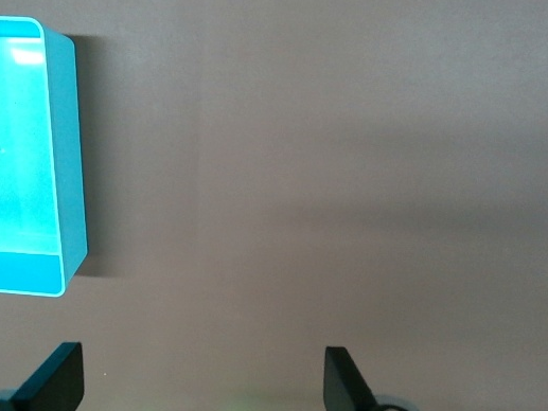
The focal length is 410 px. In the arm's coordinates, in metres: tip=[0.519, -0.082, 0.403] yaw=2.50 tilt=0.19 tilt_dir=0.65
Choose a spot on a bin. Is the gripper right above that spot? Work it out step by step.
Bin: pixel (70, 166)
Spot straight below the gripper: (237, 179)
Gap right in the image ≈ -0.210 m
Gap up in the image ≈ 0.028 m
Image right, in the arm's axes = (cos(yaw), sin(yaw)) = (cos(2.50), sin(2.50)) = (-0.801, 0.598)
Image up, in the arm's axes = (-sin(yaw), cos(yaw)) = (-0.598, -0.801)
Move = gap right × image right + gap up × image up = -0.210 × (-0.801, 0.598) + 0.028 × (-0.598, -0.801) = (0.151, -0.148) m
Target = tip + move = (0.519, -0.082) + (0.151, -0.148) = (0.670, -0.230) m
Distance to move = √(0.151² + (-0.148)²) = 0.211 m
Lined up (within 0.02 m)? 0.211 ≥ 0.02, so no
